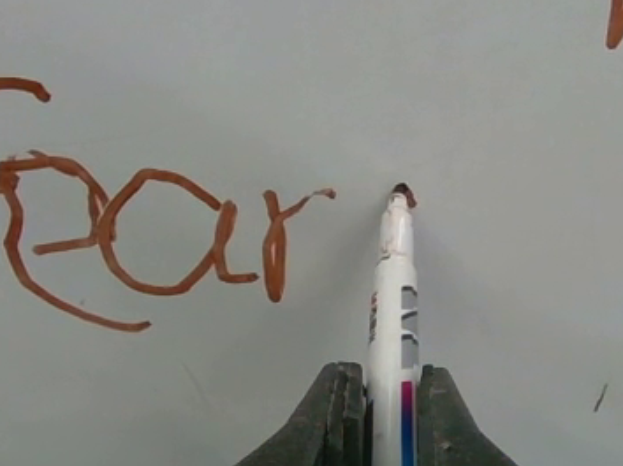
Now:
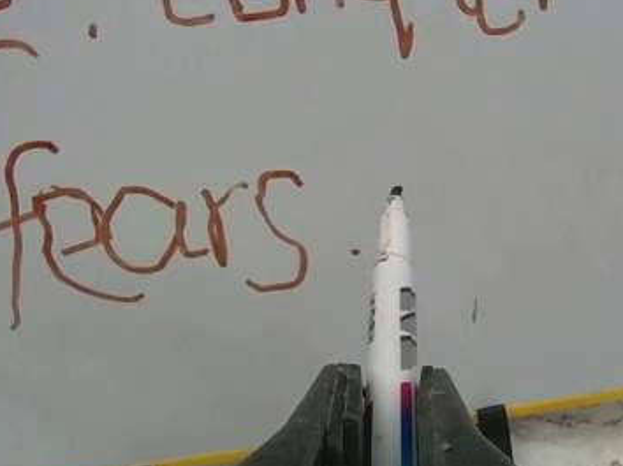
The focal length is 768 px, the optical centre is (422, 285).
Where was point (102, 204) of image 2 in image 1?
[109, 190]
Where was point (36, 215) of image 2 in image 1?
[0, 190]
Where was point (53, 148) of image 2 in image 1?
[42, 94]
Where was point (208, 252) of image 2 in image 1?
[257, 278]
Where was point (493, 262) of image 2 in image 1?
out of view
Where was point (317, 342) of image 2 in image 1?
hidden
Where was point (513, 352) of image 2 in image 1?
out of view
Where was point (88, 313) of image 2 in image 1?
[60, 337]
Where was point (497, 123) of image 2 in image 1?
out of view
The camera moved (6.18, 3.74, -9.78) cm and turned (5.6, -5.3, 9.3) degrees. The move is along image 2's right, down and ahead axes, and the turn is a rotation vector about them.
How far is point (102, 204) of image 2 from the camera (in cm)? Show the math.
Match in image 1: (109, 190)
Lens distortion: small
Without the rotation = (109, 190) rotated by (-5.6, 5.3, -9.3) degrees = (185, 311)
Shift in y = 311 - 204 = 107 px
Pixels from centre = 311 - 285 = 26 px
Depth = (focal length * move down - pixels from centre * move ahead) / shift = (768 * 3.74 - 26 * (-9.78)) / 107 = (2872.32 - (-254.28)) / 107 = 3126.6 / 107 = 29.2 cm
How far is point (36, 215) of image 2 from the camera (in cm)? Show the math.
Match in image 1: (0, 190)
Lens distortion: small
Without the rotation = (0, 190) rotated by (-5.6, 5.3, -9.3) degrees = (86, 328)
Shift in y = 328 - 215 = 113 px
Pixels from centre = 328 - 285 = 43 px
Depth = (focal length * move down - pixels from centre * move ahead) / shift = (768 * 3.74 - 43 * (-9.78)) / 113 = (2872.32 - (-420.54)) / 113 = 3292.86 / 113 = 29.1 cm
